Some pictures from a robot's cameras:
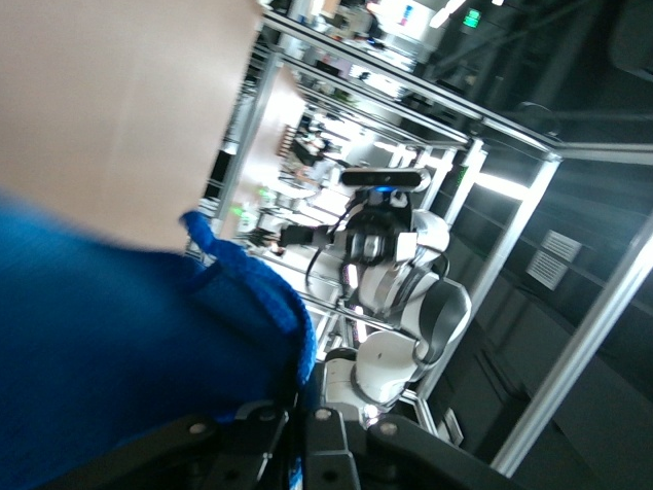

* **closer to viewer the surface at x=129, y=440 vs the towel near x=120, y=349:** the surface at x=129, y=440
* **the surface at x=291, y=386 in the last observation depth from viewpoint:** 0.139 m
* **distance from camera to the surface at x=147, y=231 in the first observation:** 1.068 m
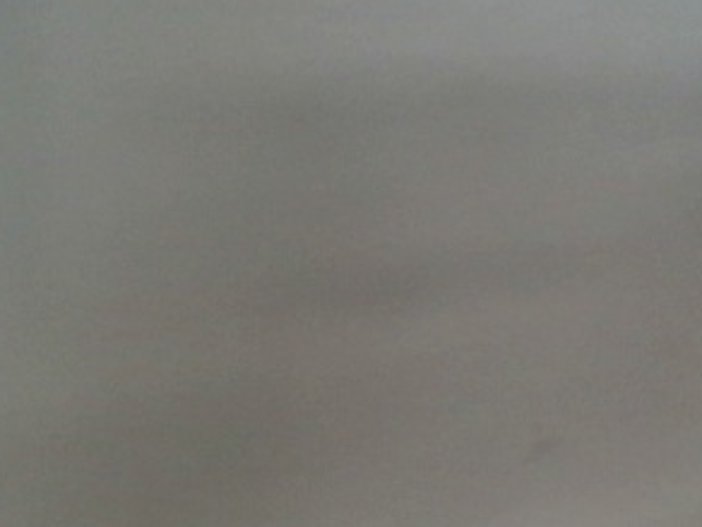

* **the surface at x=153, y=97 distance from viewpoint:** 0.529 m
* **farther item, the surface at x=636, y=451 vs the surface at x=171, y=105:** the surface at x=636, y=451
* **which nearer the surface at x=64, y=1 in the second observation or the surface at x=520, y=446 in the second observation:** the surface at x=64, y=1 in the second observation
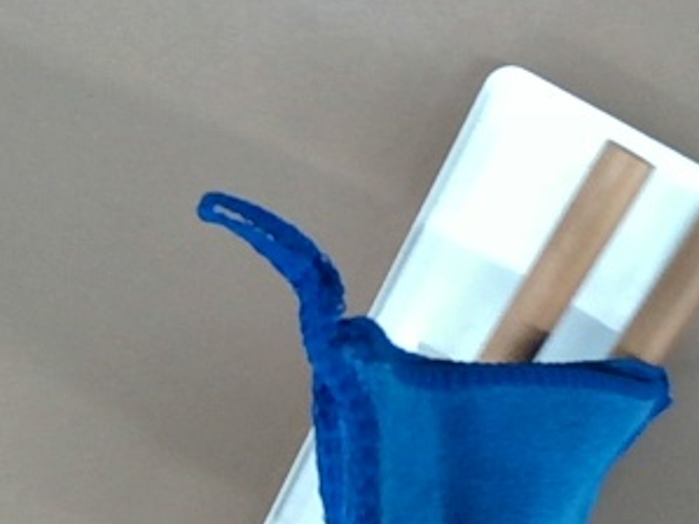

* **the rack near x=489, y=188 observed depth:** 0.372 m
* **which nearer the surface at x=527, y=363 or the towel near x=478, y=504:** the towel near x=478, y=504
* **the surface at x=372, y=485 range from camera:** 0.170 m
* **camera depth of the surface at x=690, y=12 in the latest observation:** 0.352 m
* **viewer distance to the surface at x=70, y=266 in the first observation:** 0.208 m
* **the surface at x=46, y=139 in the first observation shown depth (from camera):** 0.551 m
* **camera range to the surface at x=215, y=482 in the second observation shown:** 0.588 m
